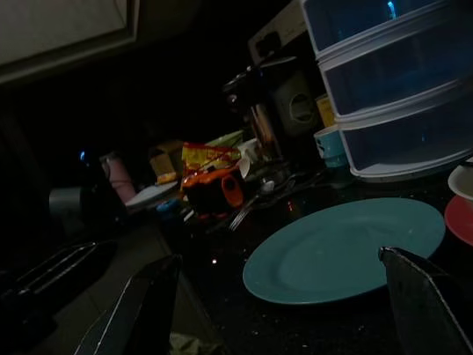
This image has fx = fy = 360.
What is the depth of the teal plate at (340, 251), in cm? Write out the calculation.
Physical size ≈ 20.7 cm
Edges: (243, 280), (443, 222)
Apparent size = √((443 - 243)² + (280 - 222)²) = 208 px
Depth = focal length · physical size / apparent size = 360 · 20.7 / 208 = 35.8 cm
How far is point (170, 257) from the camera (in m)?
0.102
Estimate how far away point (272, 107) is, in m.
0.817
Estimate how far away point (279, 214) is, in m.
0.613
